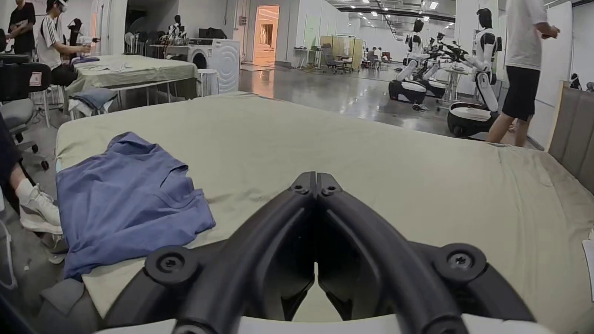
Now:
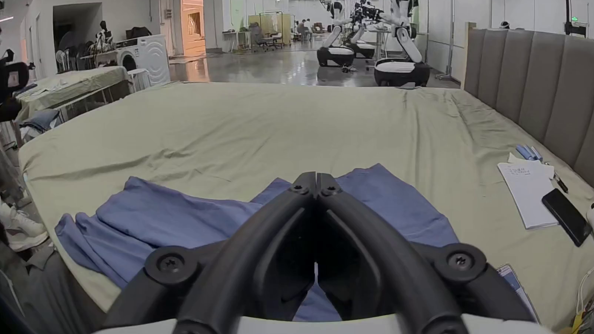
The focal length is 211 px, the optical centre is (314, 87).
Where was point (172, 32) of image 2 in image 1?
[244, 39]
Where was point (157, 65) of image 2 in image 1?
[228, 69]
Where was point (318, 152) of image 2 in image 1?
[434, 219]
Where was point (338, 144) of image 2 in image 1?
[452, 212]
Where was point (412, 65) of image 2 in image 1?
[488, 113]
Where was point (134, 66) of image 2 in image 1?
[205, 65]
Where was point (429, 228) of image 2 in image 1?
out of view
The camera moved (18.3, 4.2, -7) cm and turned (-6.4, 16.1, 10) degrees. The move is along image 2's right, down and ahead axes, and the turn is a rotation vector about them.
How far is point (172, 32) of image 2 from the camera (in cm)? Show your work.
Match in image 1: (244, 39)
Lens distortion: too large to triangulate
Depth by eye ≈ 691.8 cm
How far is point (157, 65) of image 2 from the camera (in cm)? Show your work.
Match in image 1: (228, 69)
Lens distortion: too large to triangulate
Depth by eye ≈ 245.9 cm
